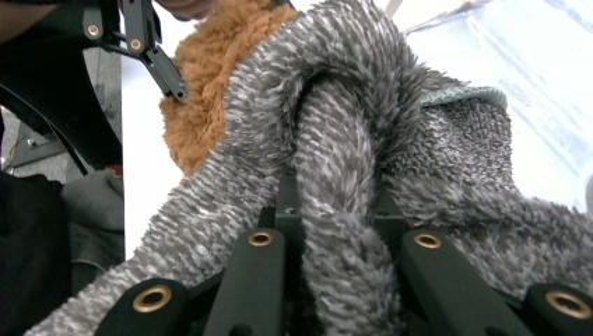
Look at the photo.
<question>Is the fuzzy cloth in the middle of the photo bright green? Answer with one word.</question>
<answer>No</answer>
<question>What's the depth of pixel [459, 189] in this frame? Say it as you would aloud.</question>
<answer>nine centimetres</answer>
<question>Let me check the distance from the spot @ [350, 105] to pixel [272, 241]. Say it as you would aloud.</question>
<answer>four centimetres</answer>
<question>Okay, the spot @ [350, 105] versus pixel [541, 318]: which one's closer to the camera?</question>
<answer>pixel [541, 318]</answer>
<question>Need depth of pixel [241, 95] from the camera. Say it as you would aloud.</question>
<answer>nine centimetres</answer>
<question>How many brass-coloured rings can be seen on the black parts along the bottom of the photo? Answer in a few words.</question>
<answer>four rings</answer>
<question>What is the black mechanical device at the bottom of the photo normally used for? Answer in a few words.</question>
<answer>gripping and holding objects</answer>
